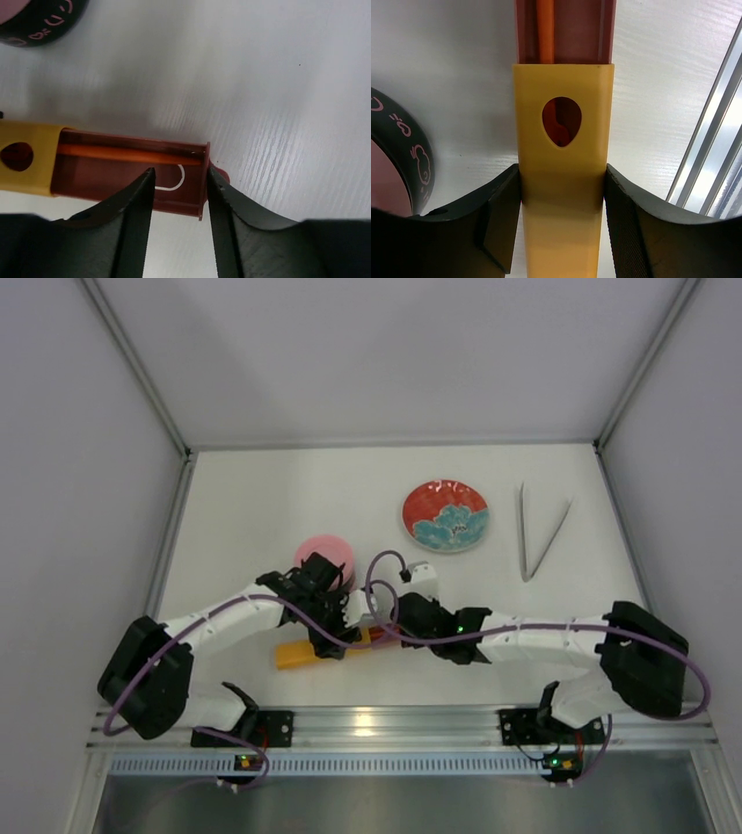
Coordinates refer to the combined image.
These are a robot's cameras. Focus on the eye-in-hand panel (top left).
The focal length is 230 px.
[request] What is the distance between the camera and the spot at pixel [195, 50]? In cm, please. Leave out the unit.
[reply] 18.2
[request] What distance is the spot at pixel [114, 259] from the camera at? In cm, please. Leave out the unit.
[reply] 6.4
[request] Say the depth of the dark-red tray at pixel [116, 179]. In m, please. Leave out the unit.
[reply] 0.160
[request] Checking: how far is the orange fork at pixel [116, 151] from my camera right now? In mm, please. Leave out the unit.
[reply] 156
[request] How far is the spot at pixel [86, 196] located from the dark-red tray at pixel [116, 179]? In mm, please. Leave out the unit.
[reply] 24
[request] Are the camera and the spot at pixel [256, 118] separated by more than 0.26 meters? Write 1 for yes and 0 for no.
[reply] 0
